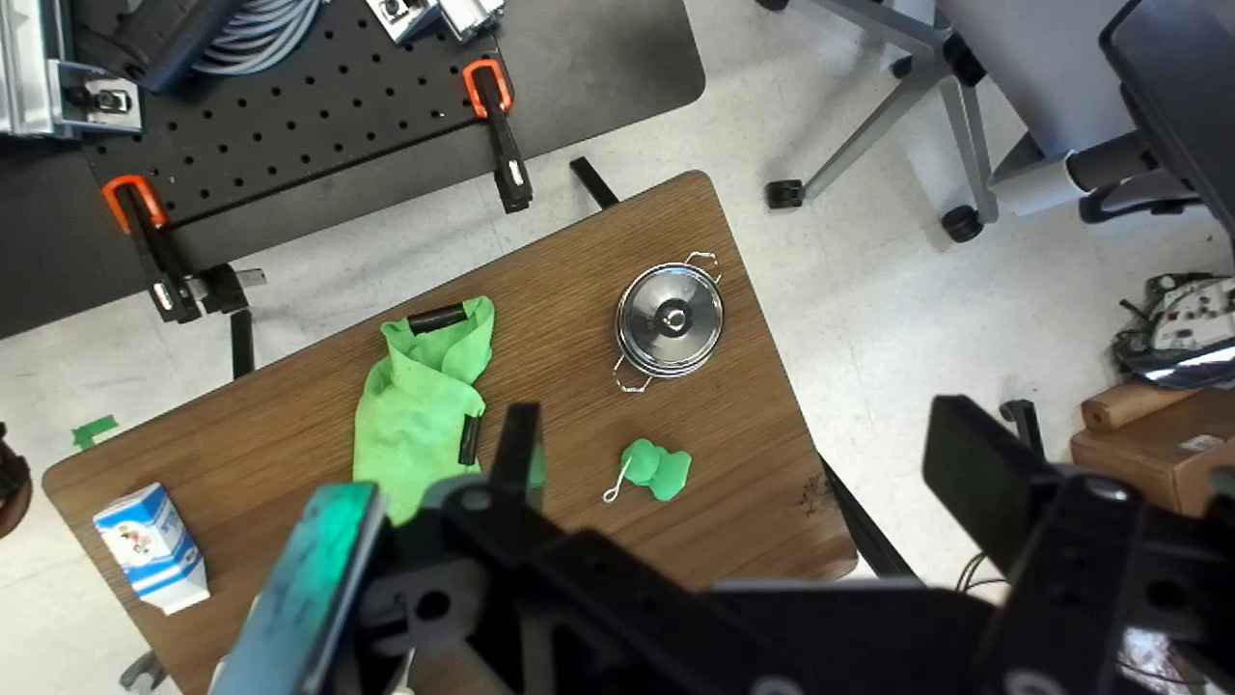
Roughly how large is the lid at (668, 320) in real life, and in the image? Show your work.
Actual size ~ 10.3 cm
Opposite edges: (630, 359), (711, 278)
Size in pixels = sqrt((711 - 630)**2 + (359 - 278)**2) = 115 px
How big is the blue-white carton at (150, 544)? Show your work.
Actual size ~ 11.0 cm
Opposite edges: (123, 497), (185, 606)
Size in pixels = sqrt((185 - 123)**2 + (606 - 497)**2) = 125 px
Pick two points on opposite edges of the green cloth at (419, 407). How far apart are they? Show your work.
Actual size ~ 10.2 cm
Opposite edges: (360, 401), (480, 414)
Size in pixels = sqrt((480 - 360)**2 + (414 - 401)**2) = 121 px
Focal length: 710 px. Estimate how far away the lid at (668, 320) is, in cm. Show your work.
Depth = focal length * actual size / size in pixels = 710 * 10.3 / 115 = 63.6 cm
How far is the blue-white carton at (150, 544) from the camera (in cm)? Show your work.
Depth = focal length * actual size / size in pixels = 710 * 11.0 / 125 = 62.5 cm
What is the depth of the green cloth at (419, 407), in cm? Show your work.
Depth = focal length * actual size / size in pixels = 710 * 10.2 / 121 = 59.9 cm
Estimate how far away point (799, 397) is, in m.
1.420
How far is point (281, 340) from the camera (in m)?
1.282
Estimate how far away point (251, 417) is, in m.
0.612
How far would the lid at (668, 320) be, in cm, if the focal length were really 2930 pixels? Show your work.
Depth = focal length * actual size / size in pixels = 2930 * 10.3 / 115 = 262.4 cm
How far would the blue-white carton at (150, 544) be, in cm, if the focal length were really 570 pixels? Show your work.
Depth = focal length * actual size / size in pixels = 570 * 11.0 / 125 = 50.2 cm
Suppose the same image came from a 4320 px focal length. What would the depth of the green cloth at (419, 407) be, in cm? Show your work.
Depth = focal length * actual size / size in pixels = 4320 * 10.2 / 121 = 364.2 cm
